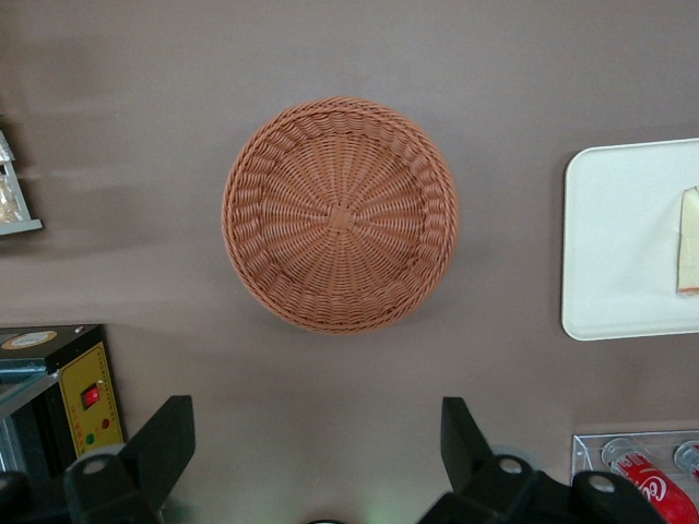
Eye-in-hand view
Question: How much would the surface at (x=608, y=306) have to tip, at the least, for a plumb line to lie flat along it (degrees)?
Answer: 90 degrees

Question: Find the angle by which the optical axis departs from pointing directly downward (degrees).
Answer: 13 degrees

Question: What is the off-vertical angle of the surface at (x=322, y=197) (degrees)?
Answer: 89 degrees

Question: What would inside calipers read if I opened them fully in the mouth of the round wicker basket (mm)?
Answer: 274 millimeters

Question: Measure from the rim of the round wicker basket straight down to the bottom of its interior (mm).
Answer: 48 millimeters

